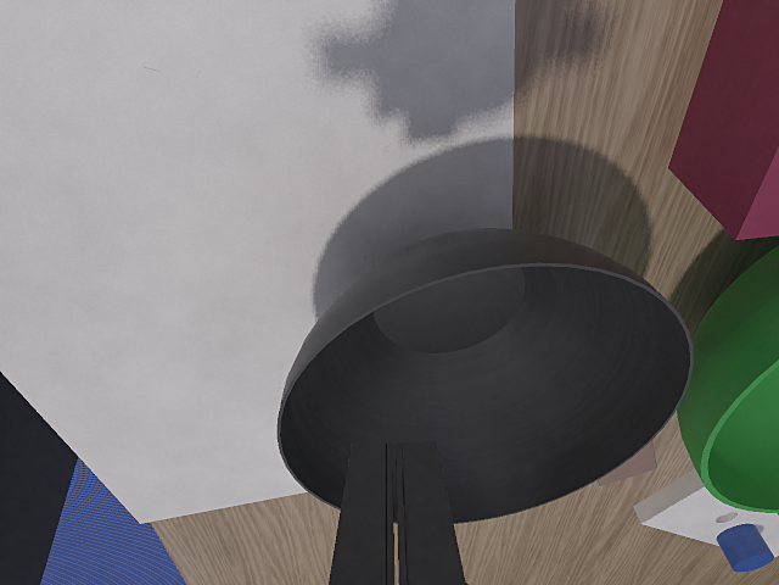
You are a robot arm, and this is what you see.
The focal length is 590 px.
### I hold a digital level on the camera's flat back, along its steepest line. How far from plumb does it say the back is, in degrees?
47 deg

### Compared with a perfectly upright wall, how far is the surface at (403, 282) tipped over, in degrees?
9 deg

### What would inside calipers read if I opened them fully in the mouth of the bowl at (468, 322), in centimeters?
17.0 centimeters

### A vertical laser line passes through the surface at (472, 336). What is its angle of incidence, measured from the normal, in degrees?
0 deg

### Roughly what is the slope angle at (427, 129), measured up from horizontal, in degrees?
0 deg

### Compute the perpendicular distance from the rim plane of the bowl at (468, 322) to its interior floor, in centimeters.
7.6 centimeters

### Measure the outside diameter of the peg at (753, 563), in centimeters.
3.6 centimeters

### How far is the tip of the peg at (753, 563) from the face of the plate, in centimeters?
2.7 centimeters

